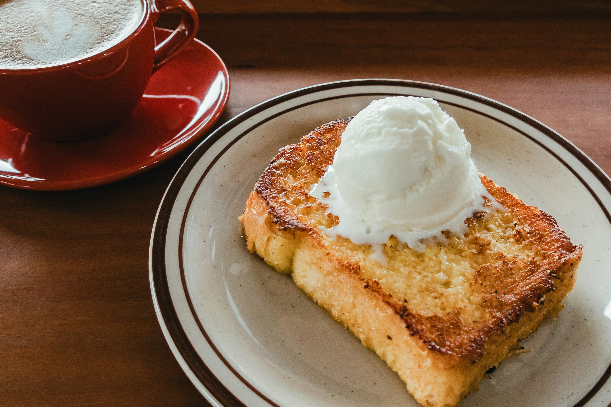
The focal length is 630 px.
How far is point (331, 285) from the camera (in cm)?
22.3
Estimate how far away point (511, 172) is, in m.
0.269
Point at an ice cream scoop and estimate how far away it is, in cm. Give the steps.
Position in the image: (401, 173)
Opposite edges: (313, 195), (469, 155)
Size in the image = √((469 - 313)² + (195 - 155)²) = 161 px
Actual size ≈ 5.7 cm
Depth = focal length · actual size / size in the image = 630 · 5.7 / 161 = 22.3 cm
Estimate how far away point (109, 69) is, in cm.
24.6
